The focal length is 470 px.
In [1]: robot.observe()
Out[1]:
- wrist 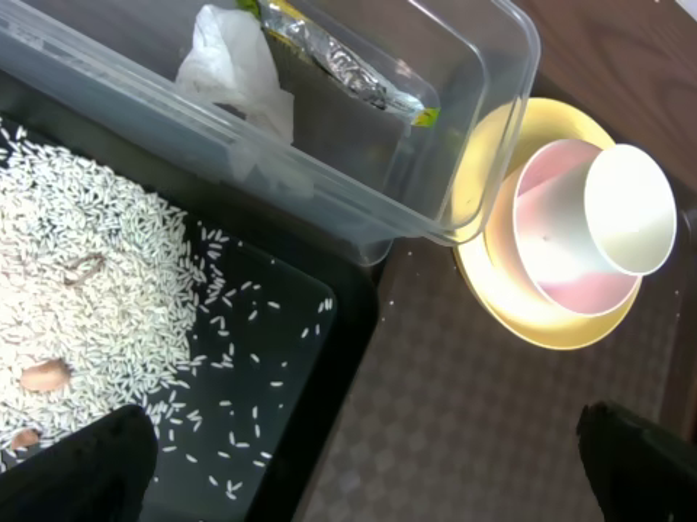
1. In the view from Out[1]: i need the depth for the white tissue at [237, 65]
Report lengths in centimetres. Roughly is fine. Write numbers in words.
Twenty-six centimetres
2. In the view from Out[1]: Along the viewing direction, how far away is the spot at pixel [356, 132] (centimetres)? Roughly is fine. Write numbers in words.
Thirty centimetres
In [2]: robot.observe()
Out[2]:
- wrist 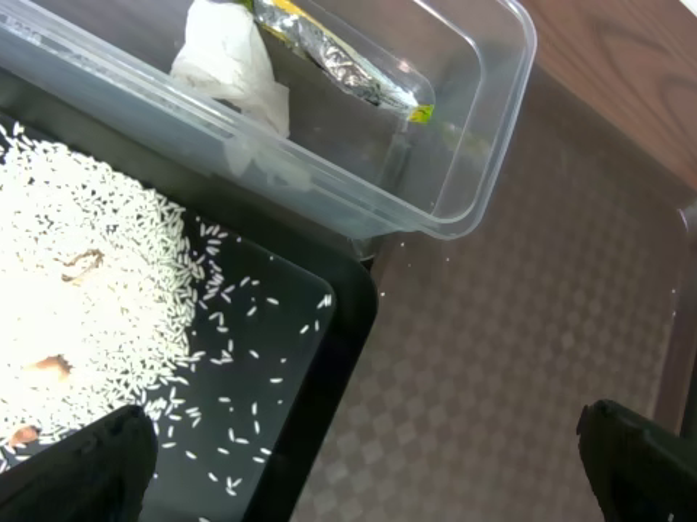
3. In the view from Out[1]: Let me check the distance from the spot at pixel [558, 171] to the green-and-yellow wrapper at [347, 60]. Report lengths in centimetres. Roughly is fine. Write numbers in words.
Fifteen centimetres
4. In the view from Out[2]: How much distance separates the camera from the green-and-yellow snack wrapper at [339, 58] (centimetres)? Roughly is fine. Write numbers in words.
Twenty-six centimetres
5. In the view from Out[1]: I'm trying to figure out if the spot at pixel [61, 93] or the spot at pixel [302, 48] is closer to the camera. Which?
The spot at pixel [61, 93]
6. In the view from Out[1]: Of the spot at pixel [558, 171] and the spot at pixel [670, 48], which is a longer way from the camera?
The spot at pixel [670, 48]
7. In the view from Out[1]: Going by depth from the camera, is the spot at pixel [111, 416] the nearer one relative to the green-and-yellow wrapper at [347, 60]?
Yes
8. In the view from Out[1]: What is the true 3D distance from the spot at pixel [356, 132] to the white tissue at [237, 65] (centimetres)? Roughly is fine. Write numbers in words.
Eight centimetres
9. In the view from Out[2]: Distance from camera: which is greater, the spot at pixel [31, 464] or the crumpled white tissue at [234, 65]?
The crumpled white tissue at [234, 65]
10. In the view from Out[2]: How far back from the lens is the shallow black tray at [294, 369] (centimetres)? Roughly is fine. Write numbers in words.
Twenty-eight centimetres
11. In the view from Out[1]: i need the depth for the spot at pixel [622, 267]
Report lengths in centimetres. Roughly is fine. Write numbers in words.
Twenty-six centimetres
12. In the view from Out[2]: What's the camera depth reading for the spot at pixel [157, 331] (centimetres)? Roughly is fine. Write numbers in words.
Twenty-five centimetres
